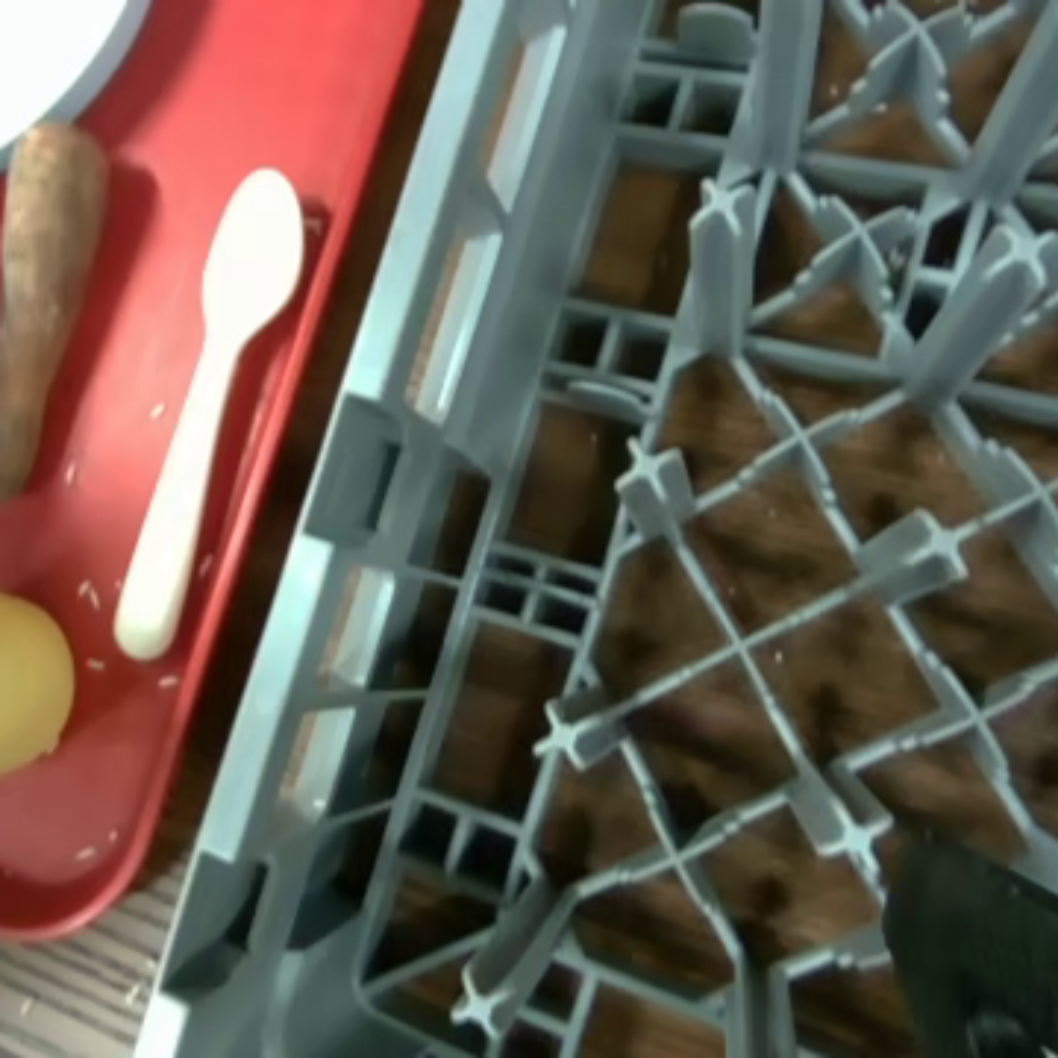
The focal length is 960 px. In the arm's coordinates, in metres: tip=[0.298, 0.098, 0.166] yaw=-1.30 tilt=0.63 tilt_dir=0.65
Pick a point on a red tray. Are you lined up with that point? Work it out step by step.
Red tray: at (257, 77)
Going straight down, the gripper lands at: (603, 746)
Gap right in the image: about -0.112 m
Gap up in the image: about 0.219 m
Image right, in the arm's axes = (cos(yaw), sin(yaw)) = (cos(-1.30), sin(-1.30)) = (0.267, -0.964)
Image up, in the arm's axes = (-sin(yaw), cos(yaw)) = (0.964, 0.267)
Move = gap right * image right + gap up * image up = -0.112 * (0.267, -0.964) + 0.219 * (0.964, 0.267) = (0.181, 0.166) m
New position = tip + move = (0.298, 0.098) + (0.181, 0.166) = (0.479, 0.264) m
Distance to move = sqrt(0.181^2 + 0.166^2) = 0.246 m
Lined up (within 0.02 m)? 0.246 >= 0.02, so no
